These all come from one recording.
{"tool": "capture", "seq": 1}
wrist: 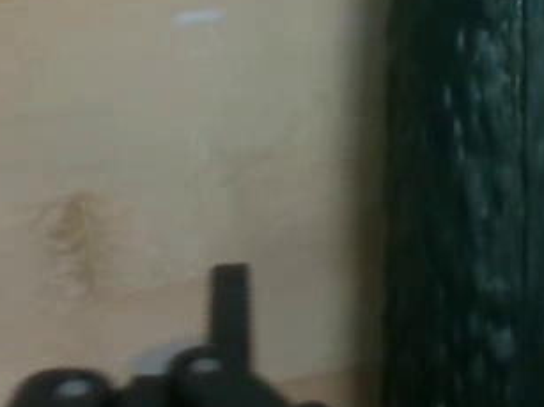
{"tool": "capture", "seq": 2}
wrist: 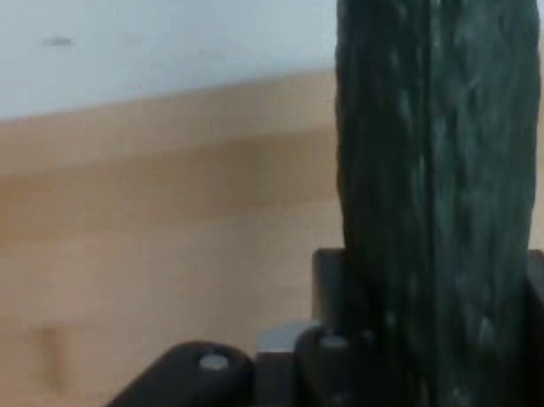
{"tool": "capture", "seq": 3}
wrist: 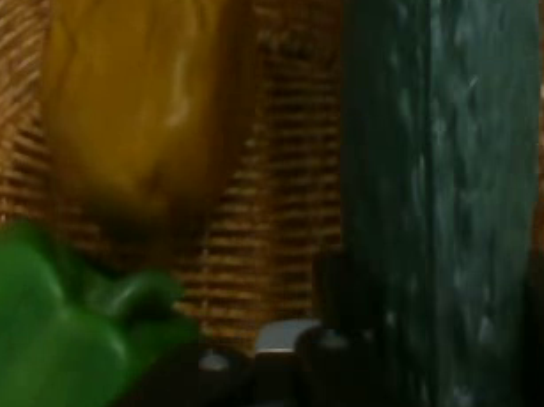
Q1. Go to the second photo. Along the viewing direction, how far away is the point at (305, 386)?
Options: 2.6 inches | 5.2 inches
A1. 5.2 inches

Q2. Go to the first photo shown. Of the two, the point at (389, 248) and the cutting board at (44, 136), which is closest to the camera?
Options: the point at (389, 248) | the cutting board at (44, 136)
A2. the point at (389, 248)

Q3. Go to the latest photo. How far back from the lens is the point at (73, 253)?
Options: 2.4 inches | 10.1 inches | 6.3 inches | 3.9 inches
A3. 10.1 inches

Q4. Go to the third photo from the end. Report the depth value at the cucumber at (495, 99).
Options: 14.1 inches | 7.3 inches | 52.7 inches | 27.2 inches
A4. 7.3 inches

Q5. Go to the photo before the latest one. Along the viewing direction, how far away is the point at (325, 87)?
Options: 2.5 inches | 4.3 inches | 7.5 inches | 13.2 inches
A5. 13.2 inches

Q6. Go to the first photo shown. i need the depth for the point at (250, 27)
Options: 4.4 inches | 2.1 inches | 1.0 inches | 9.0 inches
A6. 9.0 inches

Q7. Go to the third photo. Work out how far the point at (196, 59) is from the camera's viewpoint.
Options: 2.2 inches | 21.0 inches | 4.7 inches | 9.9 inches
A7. 9.9 inches

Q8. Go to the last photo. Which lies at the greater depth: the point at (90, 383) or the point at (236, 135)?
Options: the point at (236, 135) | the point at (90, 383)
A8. the point at (236, 135)

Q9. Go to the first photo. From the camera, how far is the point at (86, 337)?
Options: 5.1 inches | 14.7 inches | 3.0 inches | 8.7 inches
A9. 8.7 inches

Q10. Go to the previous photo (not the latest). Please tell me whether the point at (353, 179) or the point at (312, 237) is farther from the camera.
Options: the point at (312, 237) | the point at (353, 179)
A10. the point at (312, 237)

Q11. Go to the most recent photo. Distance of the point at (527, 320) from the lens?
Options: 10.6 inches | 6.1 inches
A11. 6.1 inches

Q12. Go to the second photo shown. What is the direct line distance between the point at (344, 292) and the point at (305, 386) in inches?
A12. 1.1 inches

